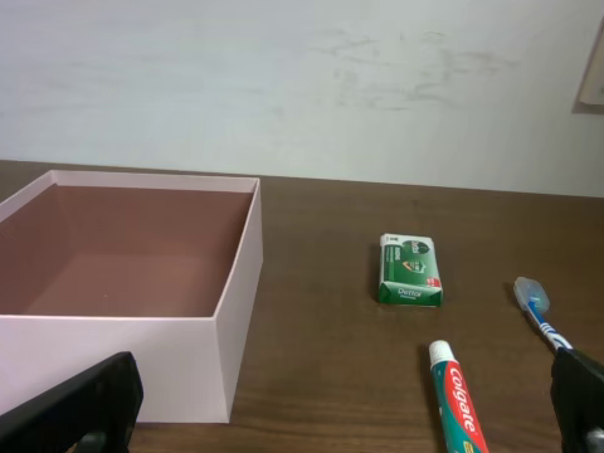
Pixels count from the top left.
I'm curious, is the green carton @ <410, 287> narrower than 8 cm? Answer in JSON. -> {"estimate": true}
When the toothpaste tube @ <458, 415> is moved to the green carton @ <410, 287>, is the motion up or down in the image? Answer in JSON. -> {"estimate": "up"}
